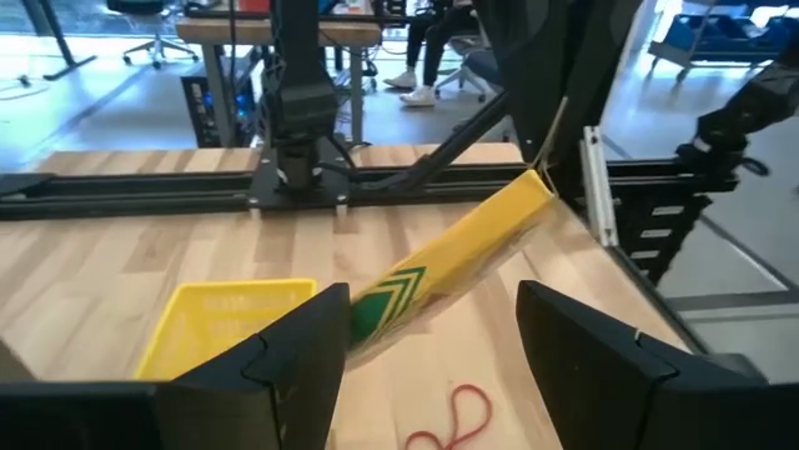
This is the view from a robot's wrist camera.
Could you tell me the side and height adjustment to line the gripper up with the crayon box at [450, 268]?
right 0.3 cm, up 0.9 cm
